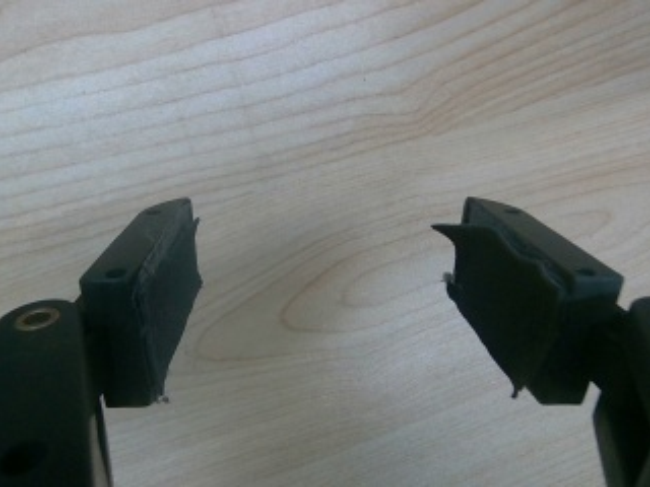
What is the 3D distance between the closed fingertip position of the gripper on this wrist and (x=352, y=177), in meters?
0.051

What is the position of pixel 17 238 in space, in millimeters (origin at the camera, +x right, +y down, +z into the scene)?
(-99, -2, 135)

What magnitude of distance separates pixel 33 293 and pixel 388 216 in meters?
0.120

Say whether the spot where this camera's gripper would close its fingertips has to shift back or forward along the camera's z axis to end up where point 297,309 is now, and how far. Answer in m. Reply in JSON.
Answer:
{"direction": "forward", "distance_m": 0.039}

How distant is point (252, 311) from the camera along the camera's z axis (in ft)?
0.475

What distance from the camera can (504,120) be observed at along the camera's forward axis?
0.541ft

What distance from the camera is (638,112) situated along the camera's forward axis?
6.84 inches

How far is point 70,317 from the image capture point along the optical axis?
0.233 ft

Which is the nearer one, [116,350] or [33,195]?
[116,350]

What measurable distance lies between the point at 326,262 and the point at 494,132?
0.078 m

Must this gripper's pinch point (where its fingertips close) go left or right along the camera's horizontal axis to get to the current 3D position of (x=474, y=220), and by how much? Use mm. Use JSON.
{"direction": "right", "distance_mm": 38}

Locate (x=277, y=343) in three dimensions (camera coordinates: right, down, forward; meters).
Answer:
(-0.016, 0.033, 0.145)

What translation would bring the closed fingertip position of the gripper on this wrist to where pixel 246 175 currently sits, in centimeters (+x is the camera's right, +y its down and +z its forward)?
(-2.4, -1.9, 4.1)

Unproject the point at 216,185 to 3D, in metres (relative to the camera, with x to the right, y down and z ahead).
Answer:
(-0.037, -0.019, 0.147)

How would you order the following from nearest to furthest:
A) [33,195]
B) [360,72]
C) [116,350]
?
[116,350] → [33,195] → [360,72]

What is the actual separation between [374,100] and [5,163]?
126mm

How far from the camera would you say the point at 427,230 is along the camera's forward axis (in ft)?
0.513

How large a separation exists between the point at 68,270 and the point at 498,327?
127 mm

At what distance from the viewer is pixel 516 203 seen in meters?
0.162

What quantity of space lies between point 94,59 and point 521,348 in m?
0.153

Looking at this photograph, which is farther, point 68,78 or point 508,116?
point 508,116

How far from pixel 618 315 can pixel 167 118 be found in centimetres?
13.5

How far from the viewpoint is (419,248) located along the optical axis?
6.12 inches

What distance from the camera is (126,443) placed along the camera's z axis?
0.443ft

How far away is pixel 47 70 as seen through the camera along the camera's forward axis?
14.1 cm

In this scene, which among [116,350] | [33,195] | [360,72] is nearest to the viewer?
[116,350]

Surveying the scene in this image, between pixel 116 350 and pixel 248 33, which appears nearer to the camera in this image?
pixel 116 350
